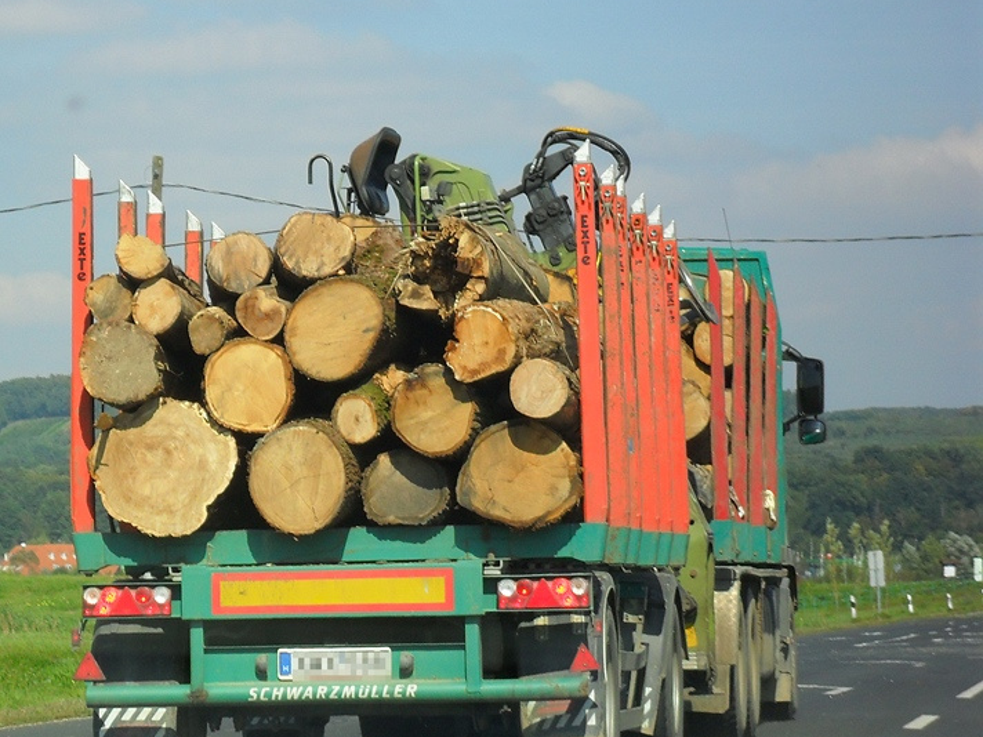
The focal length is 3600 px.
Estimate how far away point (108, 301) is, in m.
19.953
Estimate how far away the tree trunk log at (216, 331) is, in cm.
1978.1
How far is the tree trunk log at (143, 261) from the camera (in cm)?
1990.6
